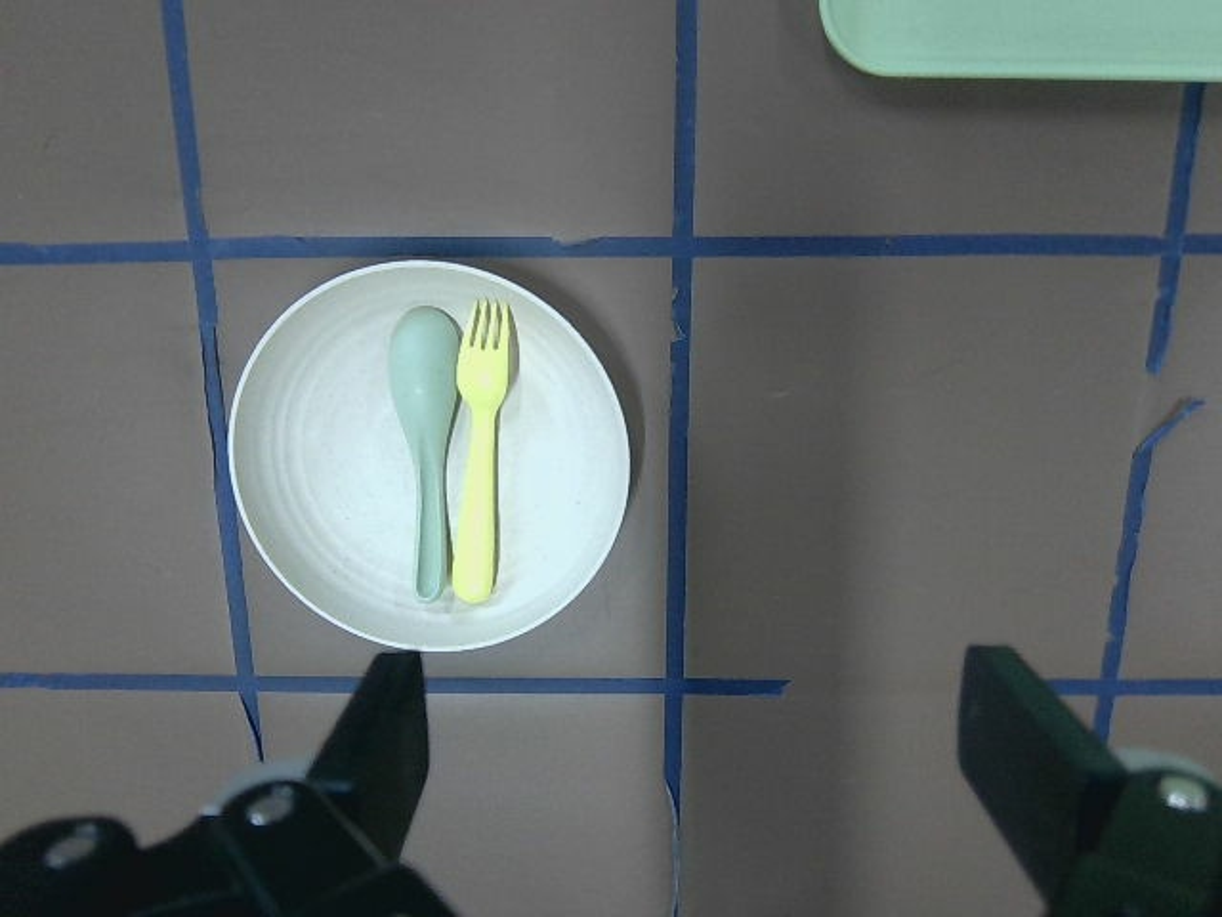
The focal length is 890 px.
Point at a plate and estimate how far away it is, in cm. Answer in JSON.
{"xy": [319, 459], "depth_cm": 46.5}
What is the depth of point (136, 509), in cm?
47.6
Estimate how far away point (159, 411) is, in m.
0.463
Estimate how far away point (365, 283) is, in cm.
43.7
